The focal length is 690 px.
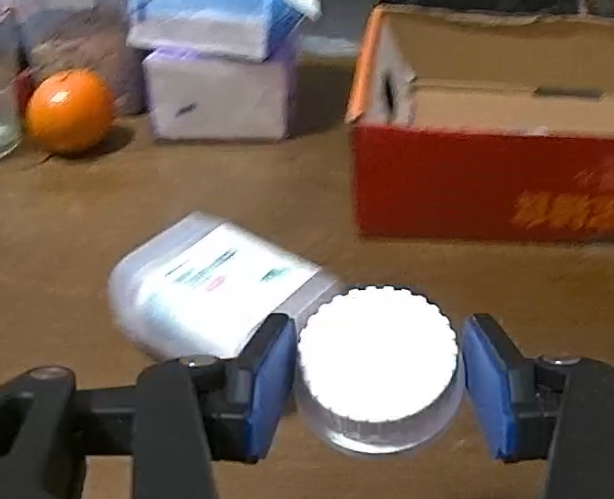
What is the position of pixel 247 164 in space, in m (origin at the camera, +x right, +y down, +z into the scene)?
(-0.040, -0.056, 0.456)

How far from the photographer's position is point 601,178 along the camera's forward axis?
33.4 cm

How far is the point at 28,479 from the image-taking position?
0.240 feet

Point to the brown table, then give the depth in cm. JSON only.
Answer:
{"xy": [18, 284], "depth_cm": 35.5}

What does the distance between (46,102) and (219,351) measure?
0.912 feet

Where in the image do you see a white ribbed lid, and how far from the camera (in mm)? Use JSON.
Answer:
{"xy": [379, 363], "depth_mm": 144}

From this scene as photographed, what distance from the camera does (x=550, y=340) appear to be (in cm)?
30.5

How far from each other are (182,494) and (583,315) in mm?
284

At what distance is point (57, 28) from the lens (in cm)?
49.1

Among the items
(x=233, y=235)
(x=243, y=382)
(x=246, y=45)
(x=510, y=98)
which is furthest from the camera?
(x=510, y=98)

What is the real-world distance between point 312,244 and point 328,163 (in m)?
0.094

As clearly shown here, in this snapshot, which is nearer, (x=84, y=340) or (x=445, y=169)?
(x=84, y=340)

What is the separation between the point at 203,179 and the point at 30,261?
0.418 feet

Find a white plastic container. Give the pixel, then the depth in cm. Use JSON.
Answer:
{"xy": [212, 284], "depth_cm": 28.3}

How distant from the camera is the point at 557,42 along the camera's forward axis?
20.07 inches

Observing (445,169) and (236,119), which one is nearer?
(445,169)

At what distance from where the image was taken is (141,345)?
12.18 inches

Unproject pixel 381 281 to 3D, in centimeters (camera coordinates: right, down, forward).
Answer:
(3.7, 1.6, 34.8)

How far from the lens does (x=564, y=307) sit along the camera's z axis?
323 mm

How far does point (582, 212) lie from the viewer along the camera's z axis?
1.143ft
